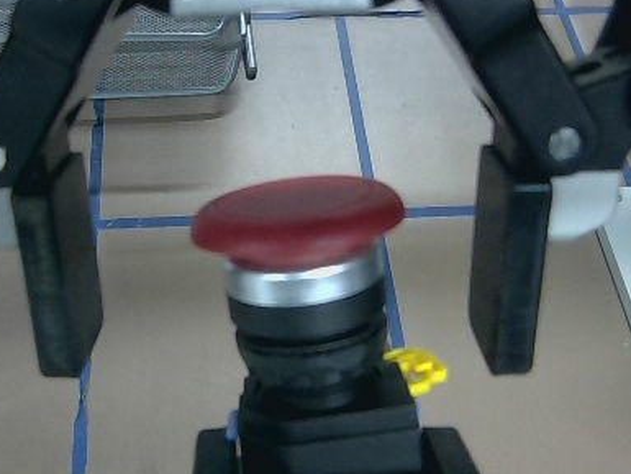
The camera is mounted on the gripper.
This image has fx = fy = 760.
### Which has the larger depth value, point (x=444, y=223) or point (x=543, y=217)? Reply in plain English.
Point (x=444, y=223) is farther.

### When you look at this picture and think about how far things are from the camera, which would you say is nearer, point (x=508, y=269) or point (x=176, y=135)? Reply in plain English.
The nearer one is point (x=508, y=269).

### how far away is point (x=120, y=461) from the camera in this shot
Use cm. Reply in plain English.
Close to 53.4cm.

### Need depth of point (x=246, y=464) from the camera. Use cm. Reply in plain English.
The camera is 14.2cm from point (x=246, y=464).

